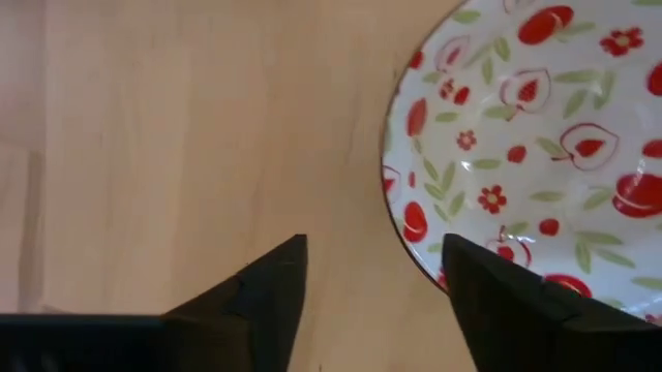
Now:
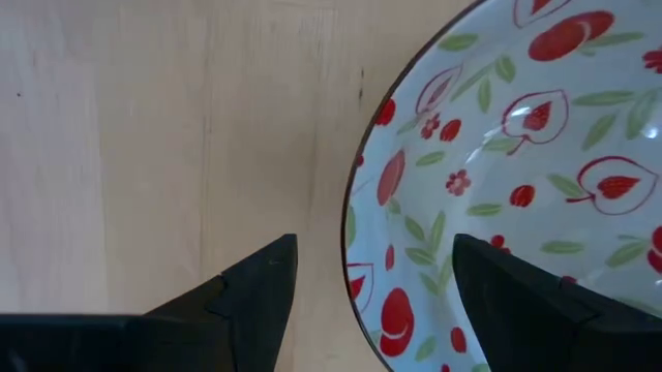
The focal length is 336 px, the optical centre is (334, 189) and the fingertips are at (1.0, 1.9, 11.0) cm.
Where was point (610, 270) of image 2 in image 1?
[584, 212]
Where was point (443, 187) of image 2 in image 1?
[454, 142]
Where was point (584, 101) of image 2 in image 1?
[562, 79]
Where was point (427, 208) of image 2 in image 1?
[442, 156]
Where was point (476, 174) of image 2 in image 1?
[481, 134]
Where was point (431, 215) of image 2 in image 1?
[444, 162]
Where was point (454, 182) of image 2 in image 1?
[463, 139]
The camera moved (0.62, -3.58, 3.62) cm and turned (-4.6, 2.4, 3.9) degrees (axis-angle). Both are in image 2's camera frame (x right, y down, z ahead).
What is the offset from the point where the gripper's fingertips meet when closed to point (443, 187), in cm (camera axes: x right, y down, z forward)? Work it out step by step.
Match in image 1: (454, 142)
Lens distortion: small
Without the rotation = (454, 142) rotated by (4.6, -2.4, -3.9) degrees = (436, 107)
Parallax in y = 107 - 187 = -80 px
Pixels from centre = 107 - 189 = -82 px
Depth = (focal length * move down - pixels from centre * move ahead) / parallax = (336 * (-3.58) - (-82) * 3.62) / (-80) = (-1202.88 - (-296.84)) / (-80) = -906.04 / (-80) = 11.3 cm
Right of the camera = (x - centre x) * depth / focal length = (443 - 334) * 11.3 / 336 = 3.7 cm
Down from the camera = (y - centre y) * depth / focal length = (187 - 189) * 11.3 / 336 = -0.1 cm
From the fingertips = (right, down, depth) - fingertips = (3.7, -0.1, 11.3) - (1.0, 1.9, 11.0) = (2.7, -2.0, 0.3) cm
Would the fingertips close on that exact spot? maybe
